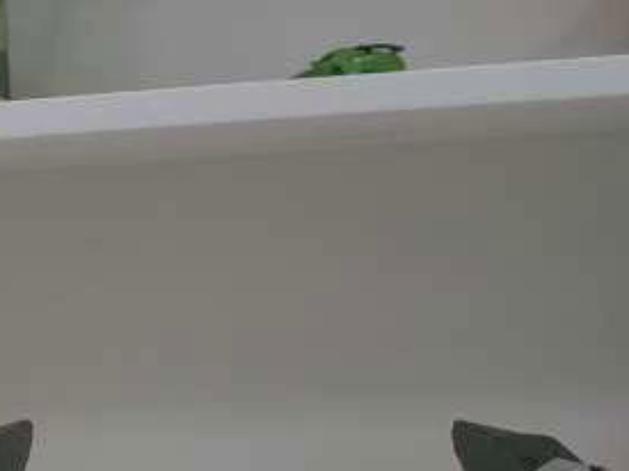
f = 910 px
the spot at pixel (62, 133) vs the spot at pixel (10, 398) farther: spot at pixel (10, 398)
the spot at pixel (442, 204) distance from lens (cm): 65.5
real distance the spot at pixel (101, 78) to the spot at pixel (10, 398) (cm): 24.9
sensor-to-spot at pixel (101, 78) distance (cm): 64.9
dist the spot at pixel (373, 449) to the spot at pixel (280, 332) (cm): 10.8
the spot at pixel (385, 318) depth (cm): 65.7
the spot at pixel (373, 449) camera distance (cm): 66.0
